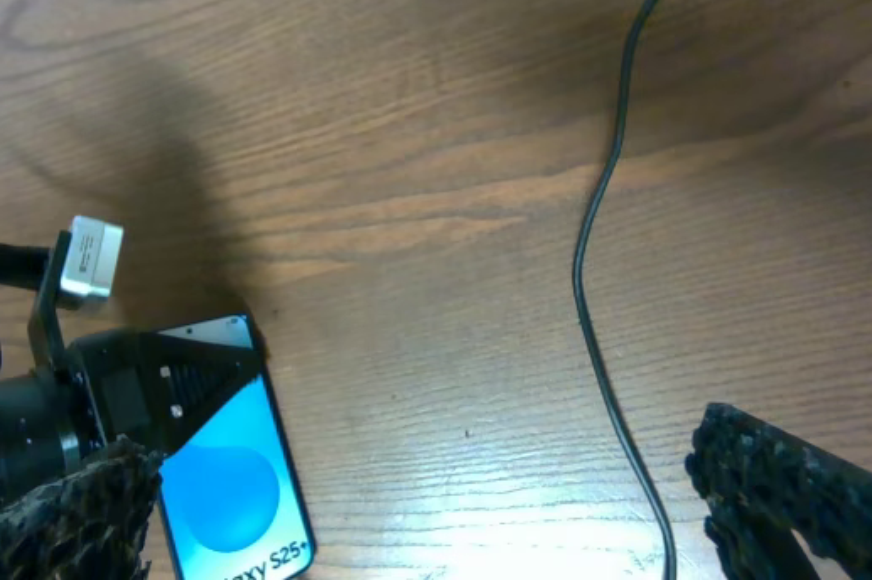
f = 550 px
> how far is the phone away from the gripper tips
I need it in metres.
approx. 0.256 metres
